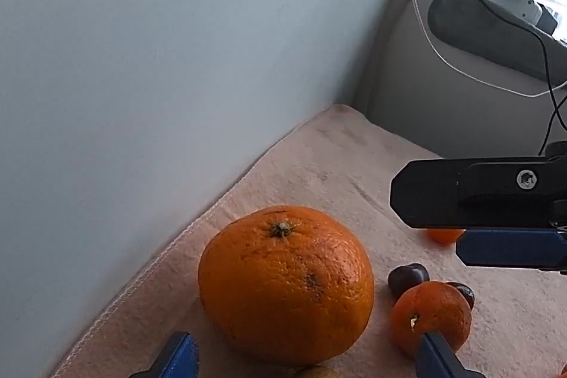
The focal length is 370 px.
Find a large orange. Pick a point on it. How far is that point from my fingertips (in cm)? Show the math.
Where the fingertips would meet: at (306, 335), depth ≈ 13.1 cm
Large orange: at (286, 280), depth ≈ 12.6 cm
Forward = object depth − fingertip depth = 12.6 − 13.1 = -0.5 cm
Right of the fingertips ≈ -0.7 cm
Down from the fingertips ≈ -2.1 cm
Distance = √(forward² + right² + down²) = √((-0.5)² + (-0.7)² + (-2.1)²) = 2.3 cm
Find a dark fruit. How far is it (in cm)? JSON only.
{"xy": [404, 278], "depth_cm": 20.0}
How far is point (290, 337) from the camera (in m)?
0.127
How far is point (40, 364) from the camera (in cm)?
10.3
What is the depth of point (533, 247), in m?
0.113
